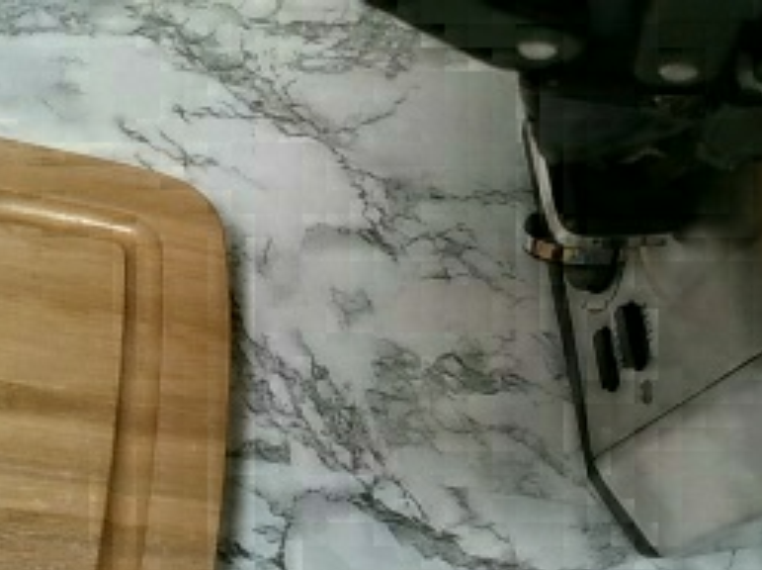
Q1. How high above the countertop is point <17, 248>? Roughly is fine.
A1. 19 millimeters

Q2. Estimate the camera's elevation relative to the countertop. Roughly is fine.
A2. 247 millimeters

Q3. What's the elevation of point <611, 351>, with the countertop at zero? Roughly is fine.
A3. 50 millimeters

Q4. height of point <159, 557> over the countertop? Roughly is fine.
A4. 18 millimeters

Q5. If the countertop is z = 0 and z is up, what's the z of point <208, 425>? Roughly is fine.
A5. 18 millimeters

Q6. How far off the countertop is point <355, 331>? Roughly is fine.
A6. 0 millimeters

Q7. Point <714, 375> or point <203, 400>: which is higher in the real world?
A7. Point <714, 375>

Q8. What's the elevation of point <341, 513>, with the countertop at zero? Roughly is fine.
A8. 0 millimeters

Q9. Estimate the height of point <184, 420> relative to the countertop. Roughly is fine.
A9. 18 millimeters

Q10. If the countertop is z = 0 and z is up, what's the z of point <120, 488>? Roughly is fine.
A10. 18 millimeters

